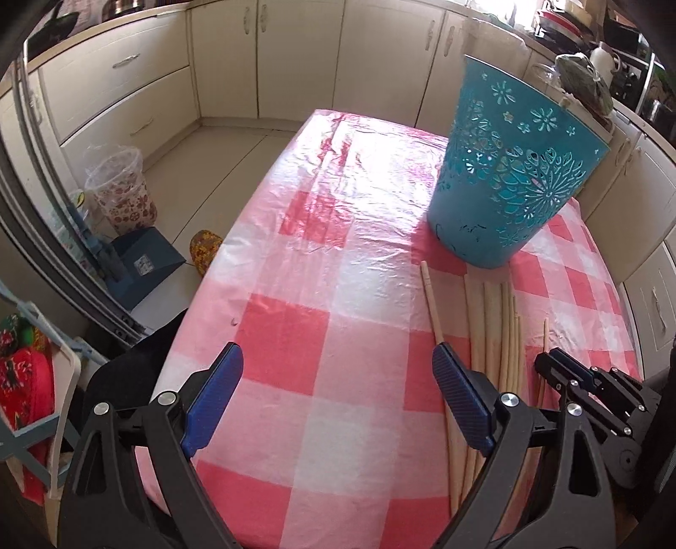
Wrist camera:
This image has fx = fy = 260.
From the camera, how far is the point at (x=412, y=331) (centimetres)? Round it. 17 centimetres
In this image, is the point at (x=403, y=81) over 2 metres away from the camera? No
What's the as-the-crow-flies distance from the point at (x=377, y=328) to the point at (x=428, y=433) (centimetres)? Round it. 8 centimetres
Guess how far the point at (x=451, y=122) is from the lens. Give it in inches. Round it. 35 inches
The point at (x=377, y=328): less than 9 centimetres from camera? No
